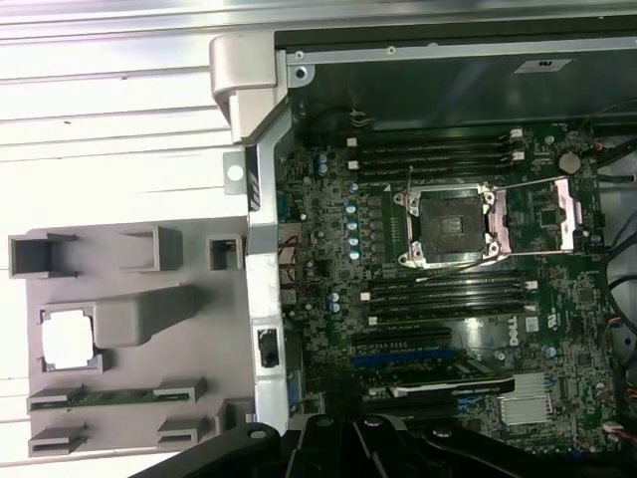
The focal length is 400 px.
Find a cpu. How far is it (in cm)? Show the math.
Pixel: (68, 337)
Endpoints: (64, 311), (69, 367)
Span in the image = sqrt((69 - 64)^2 + (367 - 311)^2) = 56 px
Physical span ≈ 5.1 cm
Depth = focal length * physical span / span in the image = 400 * 5.1 / 56 = 36.4 cm
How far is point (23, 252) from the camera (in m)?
0.335
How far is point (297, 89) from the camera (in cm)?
21.6
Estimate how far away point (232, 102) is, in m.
0.216
